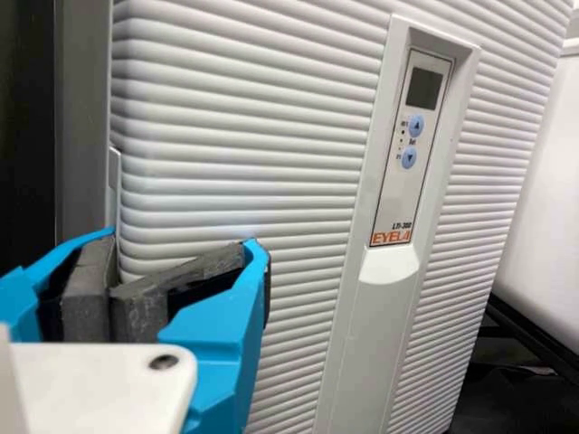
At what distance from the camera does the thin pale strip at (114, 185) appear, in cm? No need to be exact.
17 cm.
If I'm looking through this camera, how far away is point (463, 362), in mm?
356 mm.
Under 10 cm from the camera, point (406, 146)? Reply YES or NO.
NO.
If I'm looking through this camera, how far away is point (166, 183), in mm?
167 mm.
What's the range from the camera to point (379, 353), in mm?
281 mm.
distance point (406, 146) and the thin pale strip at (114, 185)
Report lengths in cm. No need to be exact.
16 cm.
